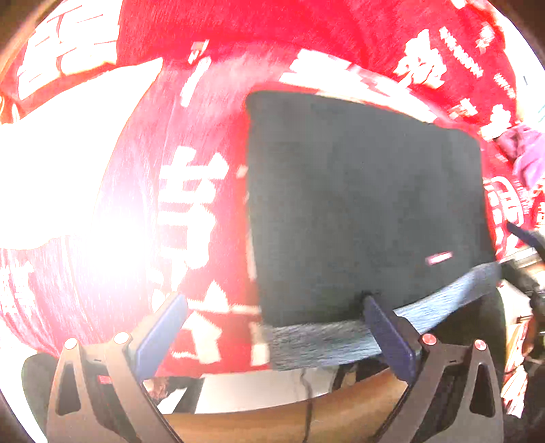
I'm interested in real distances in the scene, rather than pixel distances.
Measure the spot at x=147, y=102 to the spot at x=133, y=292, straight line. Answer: approximately 26 cm
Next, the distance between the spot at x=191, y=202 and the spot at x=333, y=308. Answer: approximately 14 cm
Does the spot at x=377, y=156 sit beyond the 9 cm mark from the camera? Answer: yes
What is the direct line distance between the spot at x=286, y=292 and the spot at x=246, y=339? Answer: approximately 6 cm
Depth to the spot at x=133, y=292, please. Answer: approximately 14 cm
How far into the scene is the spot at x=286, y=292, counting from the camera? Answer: approximately 12 cm
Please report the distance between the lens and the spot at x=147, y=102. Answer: approximately 22 cm
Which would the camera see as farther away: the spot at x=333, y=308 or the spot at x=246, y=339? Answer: the spot at x=246, y=339
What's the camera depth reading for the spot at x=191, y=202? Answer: approximately 17 cm
